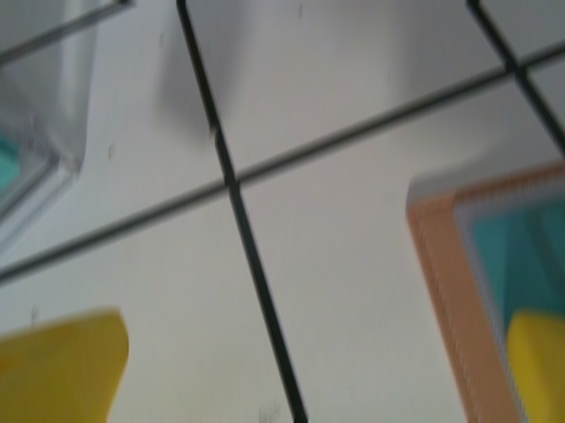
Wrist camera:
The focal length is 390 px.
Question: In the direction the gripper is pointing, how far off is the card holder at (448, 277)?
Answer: 1.5cm.

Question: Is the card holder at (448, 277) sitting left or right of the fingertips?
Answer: Right.

